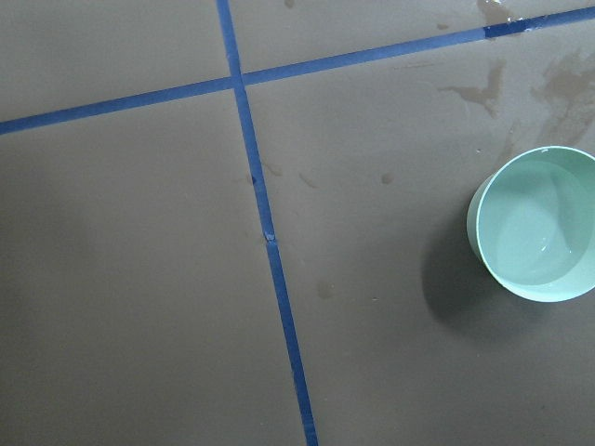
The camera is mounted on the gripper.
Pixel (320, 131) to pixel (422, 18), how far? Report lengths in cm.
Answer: 12.6
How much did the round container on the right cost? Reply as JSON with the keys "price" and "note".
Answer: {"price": null, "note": "The price can't be told from a photo."}
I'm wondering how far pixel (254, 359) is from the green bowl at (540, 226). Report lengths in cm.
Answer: 26.6
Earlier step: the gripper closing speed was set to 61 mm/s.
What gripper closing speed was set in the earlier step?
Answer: The gripper closing speed was set to 61 mm/s.
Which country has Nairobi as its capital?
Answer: Kenya
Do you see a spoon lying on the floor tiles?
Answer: No, there is no spoon in view.
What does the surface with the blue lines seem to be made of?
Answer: It seems to be made of smooth tiles, possibly ceramic, with blue lines between them.
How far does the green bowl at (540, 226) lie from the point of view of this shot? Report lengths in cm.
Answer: 36.4
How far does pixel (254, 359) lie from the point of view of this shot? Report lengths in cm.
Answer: 36.4
